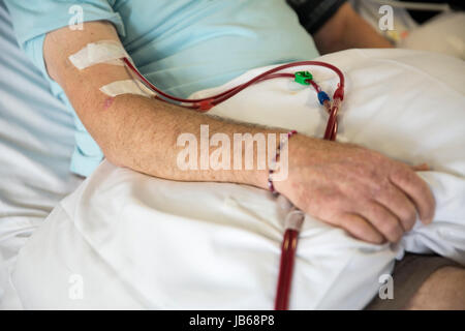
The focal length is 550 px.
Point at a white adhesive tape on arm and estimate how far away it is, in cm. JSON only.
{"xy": [99, 54], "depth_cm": 69.8}
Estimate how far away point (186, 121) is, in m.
0.64
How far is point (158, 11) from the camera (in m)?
0.81
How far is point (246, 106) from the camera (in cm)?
70.2
